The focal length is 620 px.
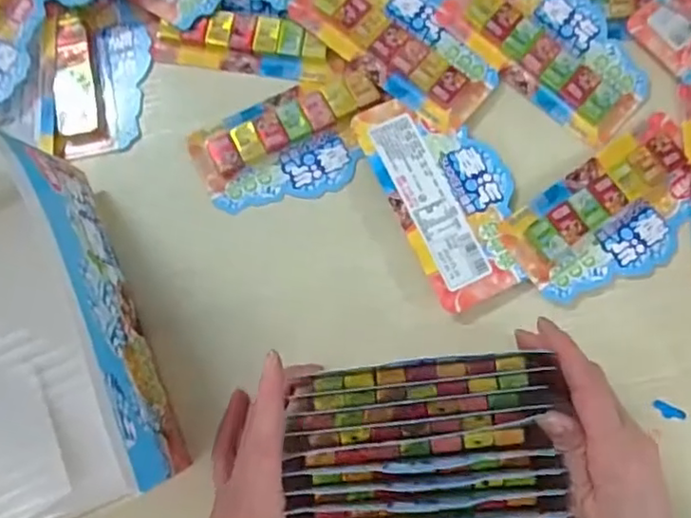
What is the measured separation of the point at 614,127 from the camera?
1.351 ft

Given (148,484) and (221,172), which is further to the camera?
(221,172)

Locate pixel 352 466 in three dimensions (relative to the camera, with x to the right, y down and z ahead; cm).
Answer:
(0.4, 11.2, 33.6)

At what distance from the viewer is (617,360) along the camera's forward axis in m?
0.381

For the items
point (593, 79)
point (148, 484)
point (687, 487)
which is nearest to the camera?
point (148, 484)

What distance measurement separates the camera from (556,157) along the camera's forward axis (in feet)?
1.340

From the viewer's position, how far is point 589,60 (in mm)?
416

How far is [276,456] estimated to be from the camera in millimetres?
312

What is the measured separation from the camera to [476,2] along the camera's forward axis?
41.7 centimetres

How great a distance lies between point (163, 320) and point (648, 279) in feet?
1.029

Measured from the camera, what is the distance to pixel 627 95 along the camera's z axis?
1.342 feet

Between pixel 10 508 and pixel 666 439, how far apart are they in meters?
0.409

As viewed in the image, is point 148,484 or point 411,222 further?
point 411,222

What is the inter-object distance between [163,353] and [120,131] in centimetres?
15.4

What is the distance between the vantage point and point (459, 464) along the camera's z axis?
335mm

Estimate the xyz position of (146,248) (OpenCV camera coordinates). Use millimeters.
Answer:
(-131, -7, 418)

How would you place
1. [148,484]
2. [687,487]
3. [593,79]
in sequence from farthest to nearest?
[593,79] → [687,487] → [148,484]

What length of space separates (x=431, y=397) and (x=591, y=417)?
8.4 centimetres

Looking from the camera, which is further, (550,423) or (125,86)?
(125,86)

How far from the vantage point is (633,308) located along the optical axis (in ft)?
1.278

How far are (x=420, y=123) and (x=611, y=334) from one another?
184mm

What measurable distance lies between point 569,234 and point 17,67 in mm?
380

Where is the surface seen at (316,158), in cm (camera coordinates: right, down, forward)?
(-1.9, -6.7, 42.0)
